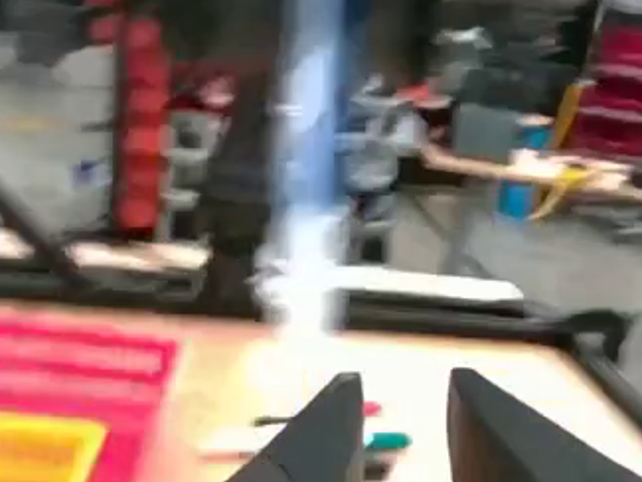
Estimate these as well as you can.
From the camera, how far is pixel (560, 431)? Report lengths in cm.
Around 7.8 cm
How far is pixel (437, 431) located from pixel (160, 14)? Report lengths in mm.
Around 422 mm
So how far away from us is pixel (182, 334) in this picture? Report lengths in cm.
Around 59.3 cm
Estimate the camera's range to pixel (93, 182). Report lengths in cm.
Around 320.0 cm
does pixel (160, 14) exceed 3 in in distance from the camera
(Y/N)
Y
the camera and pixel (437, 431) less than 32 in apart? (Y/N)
Y
